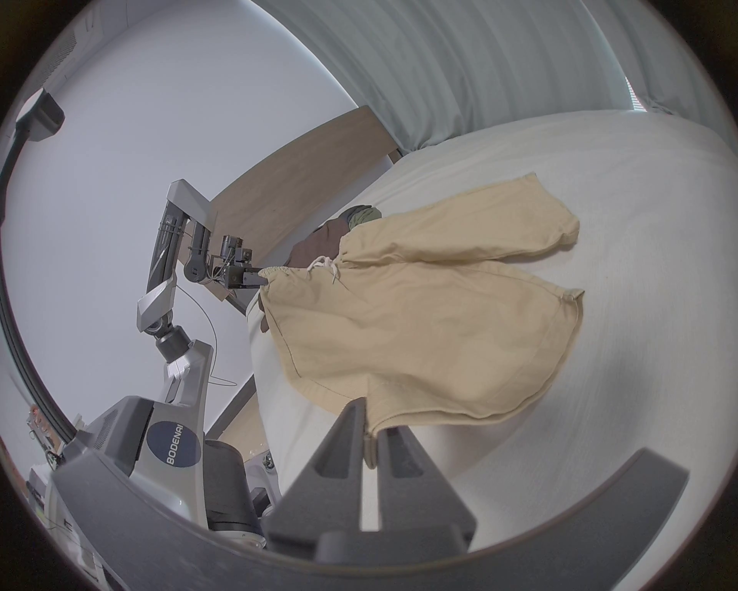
Q: For the log: distance between point <532, 232> and point <229, 184> in centimeters? A rough figure will do. Leave out the unit.
A: 122
Q: What's the z-distance of point <275, 434> from the camera in centimeters? A rough figure will do. Leave out the unit.
A: 24
Q: From where this photo was taken, how far away is point <534, 239> in centimeters? A rough figure will do. Leave out the unit.
A: 18
Q: Need depth of point <200, 362> from the camera. (in centimeters) A rough figure will do. Leave out the unit.
A: 37
Q: Along the viewing direction, how far away is point <532, 232> in centimeters? A rough figure will do. Leave out the unit.
A: 19
Q: What's the range from the camera to point <314, 328> in centimeters? A rough figure will do. Leave out the unit.
A: 29
